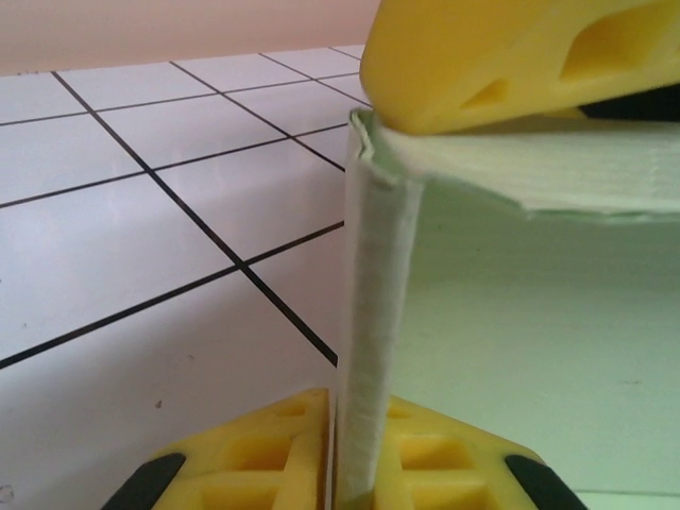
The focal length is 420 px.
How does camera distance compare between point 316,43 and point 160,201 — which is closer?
point 160,201

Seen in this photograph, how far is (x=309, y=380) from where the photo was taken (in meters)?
0.14

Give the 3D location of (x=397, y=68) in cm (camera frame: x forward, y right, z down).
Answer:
(5.8, 0.8, -2.6)

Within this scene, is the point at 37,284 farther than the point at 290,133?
No

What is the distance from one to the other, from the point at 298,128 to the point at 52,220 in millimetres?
174

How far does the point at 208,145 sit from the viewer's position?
27.2cm

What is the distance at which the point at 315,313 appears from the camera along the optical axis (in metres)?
0.17

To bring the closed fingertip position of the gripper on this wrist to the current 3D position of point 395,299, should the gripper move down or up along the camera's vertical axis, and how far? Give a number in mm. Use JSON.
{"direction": "up", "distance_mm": 29}

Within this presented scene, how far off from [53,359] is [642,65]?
16.7 centimetres

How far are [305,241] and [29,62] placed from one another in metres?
0.33

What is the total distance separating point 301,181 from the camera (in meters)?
0.25

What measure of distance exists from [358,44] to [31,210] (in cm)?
49.4

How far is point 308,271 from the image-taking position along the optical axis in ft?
0.61

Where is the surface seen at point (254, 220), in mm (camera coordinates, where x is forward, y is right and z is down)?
(211, -42, -19)

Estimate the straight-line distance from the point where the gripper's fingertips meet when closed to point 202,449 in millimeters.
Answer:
36

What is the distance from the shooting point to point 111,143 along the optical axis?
0.849 ft

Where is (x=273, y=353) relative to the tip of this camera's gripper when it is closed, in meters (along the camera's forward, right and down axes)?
(0.056, -0.024, 0.000)

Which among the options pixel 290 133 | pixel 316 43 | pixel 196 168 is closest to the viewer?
pixel 196 168

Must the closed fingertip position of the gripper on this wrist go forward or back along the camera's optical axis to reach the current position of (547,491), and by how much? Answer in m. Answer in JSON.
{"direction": "back", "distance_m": 0.038}

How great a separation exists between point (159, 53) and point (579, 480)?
1.549 feet

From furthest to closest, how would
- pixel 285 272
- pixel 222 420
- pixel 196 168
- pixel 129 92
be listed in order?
pixel 129 92 → pixel 196 168 → pixel 285 272 → pixel 222 420

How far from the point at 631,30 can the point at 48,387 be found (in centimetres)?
16.3

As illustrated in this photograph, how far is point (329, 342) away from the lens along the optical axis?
15.5cm

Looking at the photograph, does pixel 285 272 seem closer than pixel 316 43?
Yes

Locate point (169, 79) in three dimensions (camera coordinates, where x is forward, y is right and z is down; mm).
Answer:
(362, -146, -155)

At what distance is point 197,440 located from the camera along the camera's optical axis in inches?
2.71

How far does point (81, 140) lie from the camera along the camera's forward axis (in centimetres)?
25.8
